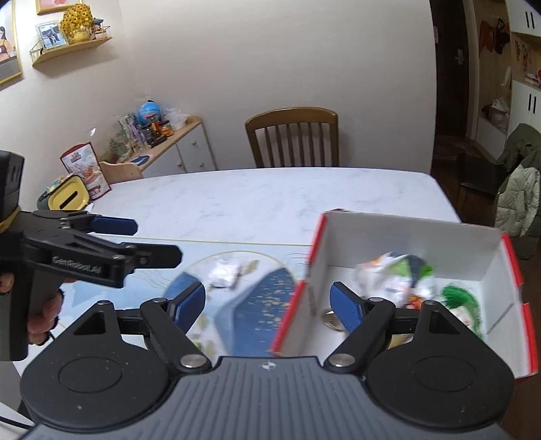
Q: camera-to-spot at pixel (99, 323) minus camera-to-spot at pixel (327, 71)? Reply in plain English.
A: Estimated -0.960 m.
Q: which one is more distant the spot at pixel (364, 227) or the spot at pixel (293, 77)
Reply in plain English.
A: the spot at pixel (293, 77)
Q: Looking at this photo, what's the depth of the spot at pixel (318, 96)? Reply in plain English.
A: 1.131 m from the camera.
